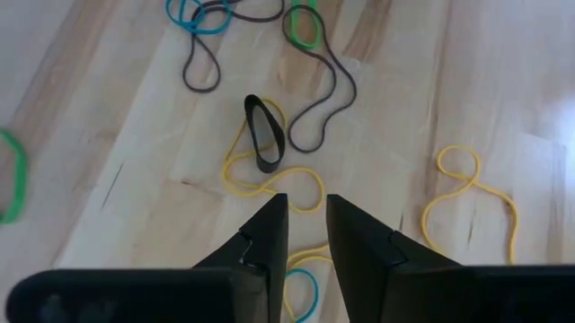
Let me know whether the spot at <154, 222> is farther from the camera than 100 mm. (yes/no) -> yes
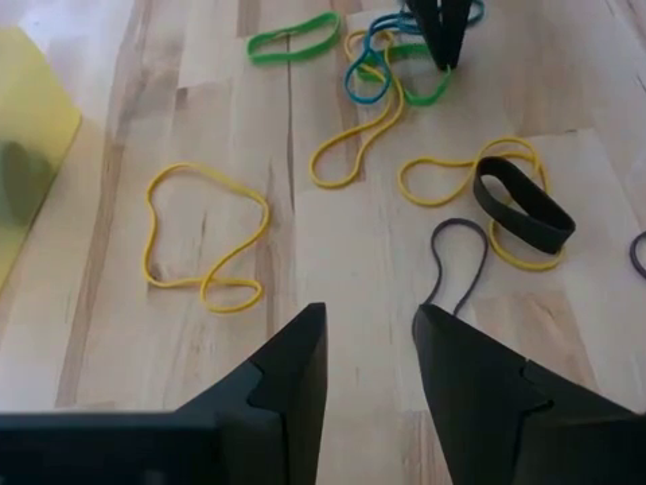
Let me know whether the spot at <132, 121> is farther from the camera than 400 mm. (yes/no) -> no
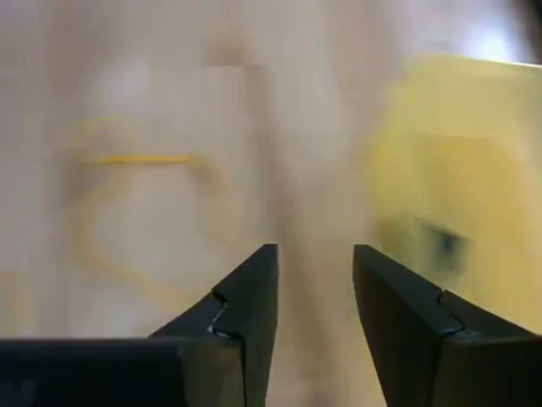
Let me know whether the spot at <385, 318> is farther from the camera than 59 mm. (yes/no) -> yes
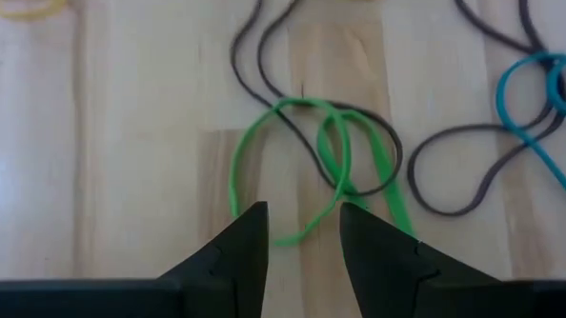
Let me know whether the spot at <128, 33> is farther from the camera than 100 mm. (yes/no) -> yes
